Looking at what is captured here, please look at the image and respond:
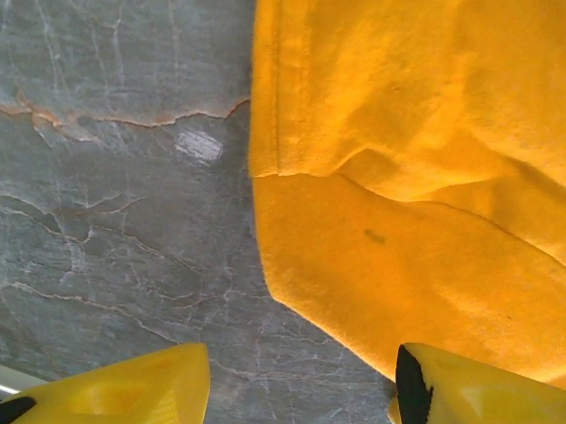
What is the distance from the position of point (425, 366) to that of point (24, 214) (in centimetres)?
13.4

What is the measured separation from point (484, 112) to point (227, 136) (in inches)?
2.69

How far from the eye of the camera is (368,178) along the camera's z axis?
10.8 centimetres

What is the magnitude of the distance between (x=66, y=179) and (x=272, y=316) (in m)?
0.085

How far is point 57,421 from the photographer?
6.2cm

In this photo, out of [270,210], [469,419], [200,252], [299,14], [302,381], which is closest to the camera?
[469,419]

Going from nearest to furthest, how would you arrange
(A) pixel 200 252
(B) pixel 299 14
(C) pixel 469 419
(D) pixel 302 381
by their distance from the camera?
(C) pixel 469 419
(B) pixel 299 14
(A) pixel 200 252
(D) pixel 302 381

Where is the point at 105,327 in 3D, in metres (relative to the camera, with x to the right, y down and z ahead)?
(-0.071, 0.046, 0.159)

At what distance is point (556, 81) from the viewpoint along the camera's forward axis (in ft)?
0.300

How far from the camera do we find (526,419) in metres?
0.059

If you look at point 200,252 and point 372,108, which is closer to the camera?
point 372,108

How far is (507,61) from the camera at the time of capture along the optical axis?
90mm

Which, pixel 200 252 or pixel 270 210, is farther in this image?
pixel 200 252

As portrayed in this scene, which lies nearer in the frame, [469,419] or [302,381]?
[469,419]

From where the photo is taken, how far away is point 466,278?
117mm

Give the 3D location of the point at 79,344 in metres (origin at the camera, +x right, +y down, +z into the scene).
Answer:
(-0.085, 0.055, 0.166)

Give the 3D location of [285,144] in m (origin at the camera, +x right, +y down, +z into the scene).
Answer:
(0.001, -0.017, 0.101)

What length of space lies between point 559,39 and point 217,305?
129 millimetres

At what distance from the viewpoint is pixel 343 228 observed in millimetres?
116

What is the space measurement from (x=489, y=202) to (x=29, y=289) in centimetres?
16.5

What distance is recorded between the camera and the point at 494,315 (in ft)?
0.386

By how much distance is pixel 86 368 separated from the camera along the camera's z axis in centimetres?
17.2

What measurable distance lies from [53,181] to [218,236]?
0.056 m
